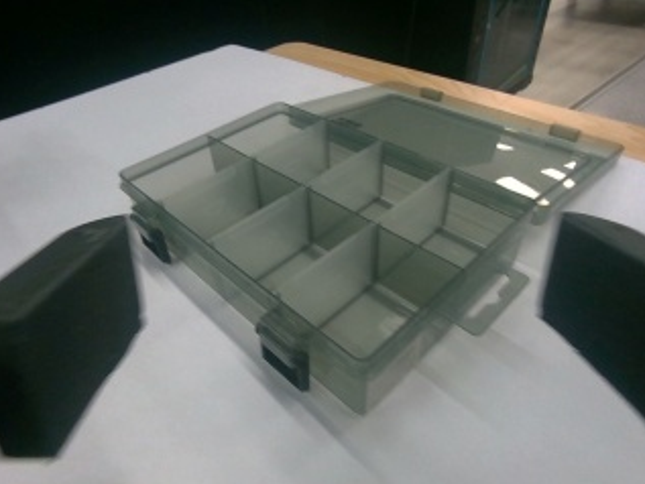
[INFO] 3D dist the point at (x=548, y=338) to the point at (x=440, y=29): 133cm
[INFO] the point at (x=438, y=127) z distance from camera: 37cm
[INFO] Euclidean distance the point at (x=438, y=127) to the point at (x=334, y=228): 18cm
